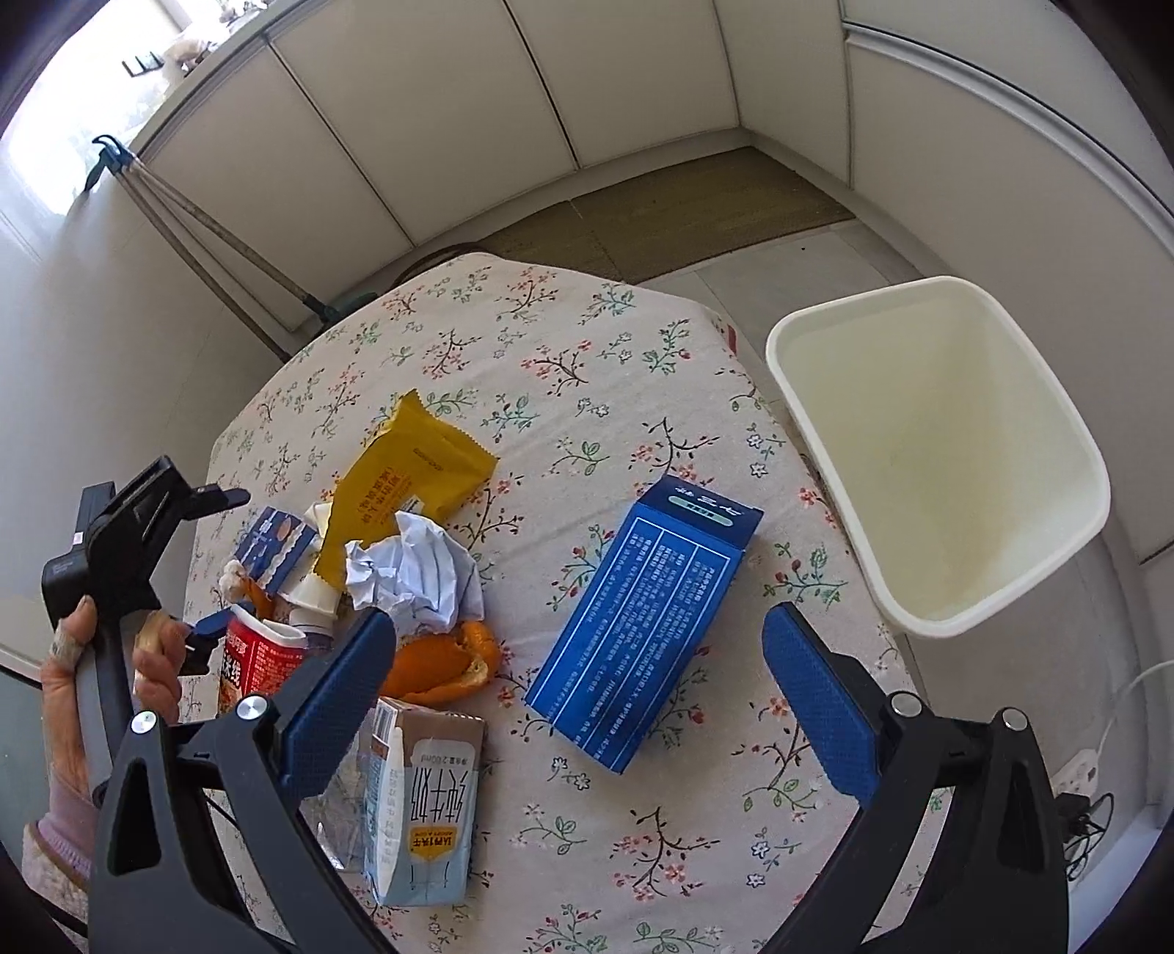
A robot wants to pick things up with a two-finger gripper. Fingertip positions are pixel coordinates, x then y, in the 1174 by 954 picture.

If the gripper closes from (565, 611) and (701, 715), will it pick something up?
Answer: Yes

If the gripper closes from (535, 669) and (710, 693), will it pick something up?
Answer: Yes

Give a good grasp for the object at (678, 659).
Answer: [[591, 567], [722, 678]]

